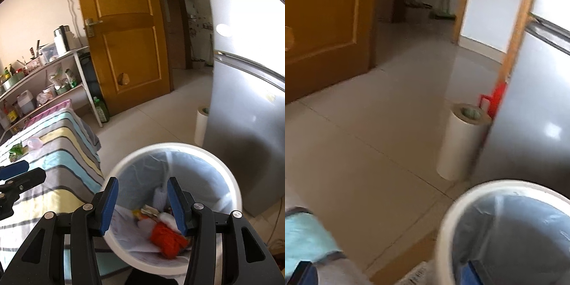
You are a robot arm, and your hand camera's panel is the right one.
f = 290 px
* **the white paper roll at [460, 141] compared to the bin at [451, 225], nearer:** bin
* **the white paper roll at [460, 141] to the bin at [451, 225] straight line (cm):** 65.2
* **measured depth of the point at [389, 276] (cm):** 51.8
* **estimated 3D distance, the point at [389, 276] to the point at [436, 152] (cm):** 67.3
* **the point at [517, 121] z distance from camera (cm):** 62.8
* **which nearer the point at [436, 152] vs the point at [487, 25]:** point at [436, 152]
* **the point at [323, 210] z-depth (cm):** 80.5
